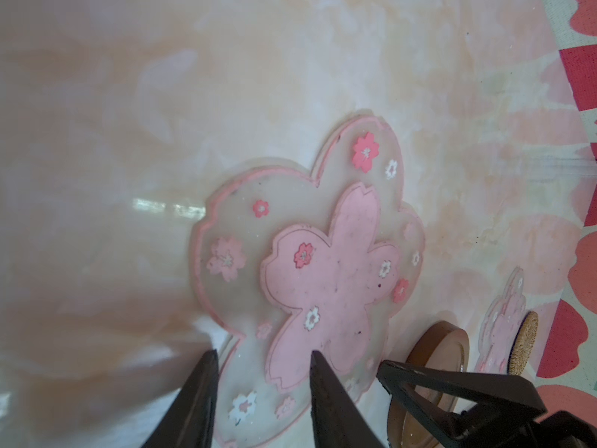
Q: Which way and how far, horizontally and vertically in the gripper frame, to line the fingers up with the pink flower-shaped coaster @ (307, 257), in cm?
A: Right 2.0 cm, up 2.3 cm
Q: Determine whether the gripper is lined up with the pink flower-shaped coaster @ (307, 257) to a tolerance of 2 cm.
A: No
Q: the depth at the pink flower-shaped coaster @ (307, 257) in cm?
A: 11.3 cm
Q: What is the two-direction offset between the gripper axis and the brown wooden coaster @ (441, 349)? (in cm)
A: Right 13.8 cm, down 8.2 cm
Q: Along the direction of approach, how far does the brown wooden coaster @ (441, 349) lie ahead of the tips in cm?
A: 6.7 cm
